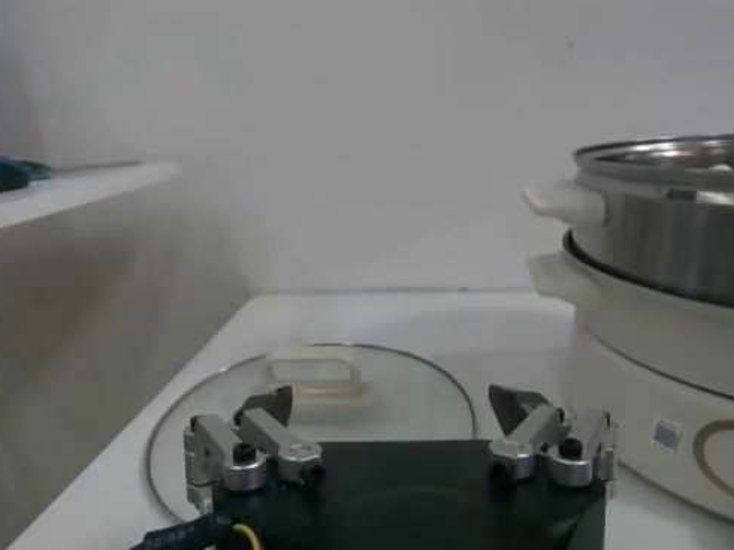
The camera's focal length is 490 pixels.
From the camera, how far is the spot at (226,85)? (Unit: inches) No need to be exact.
26 inches
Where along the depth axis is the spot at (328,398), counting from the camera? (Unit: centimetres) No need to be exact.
42 centimetres
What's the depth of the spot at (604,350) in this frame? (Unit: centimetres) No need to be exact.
35 centimetres
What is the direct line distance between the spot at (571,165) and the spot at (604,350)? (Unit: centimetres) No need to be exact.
38 centimetres
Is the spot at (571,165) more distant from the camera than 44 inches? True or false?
False
